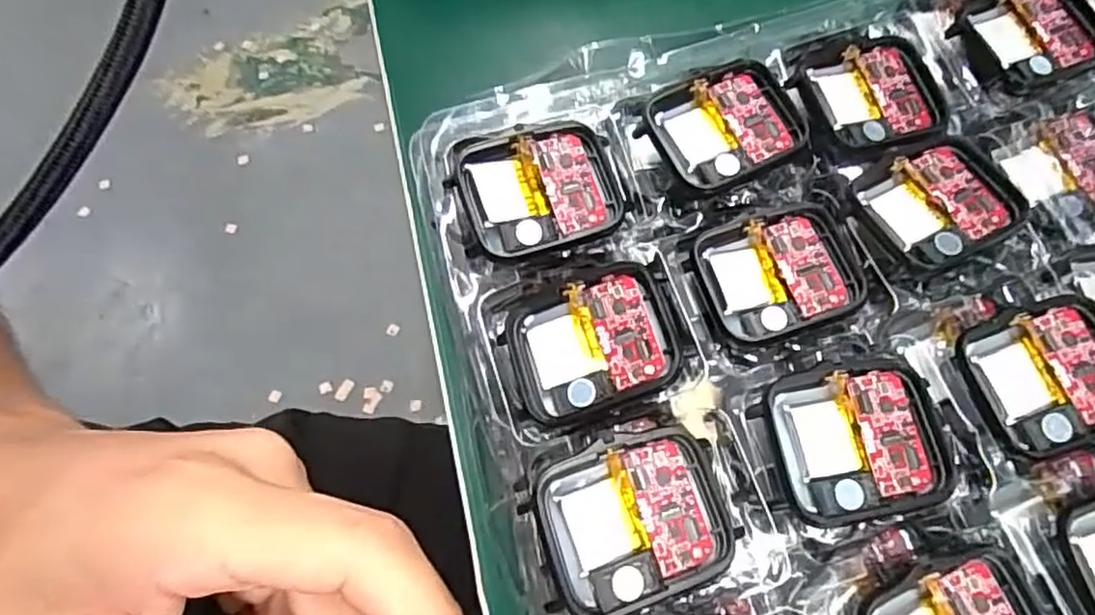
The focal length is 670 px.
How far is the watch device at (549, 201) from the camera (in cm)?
19.1
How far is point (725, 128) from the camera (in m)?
0.198
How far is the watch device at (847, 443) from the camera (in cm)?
16.8
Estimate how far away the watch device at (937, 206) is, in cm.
19.3
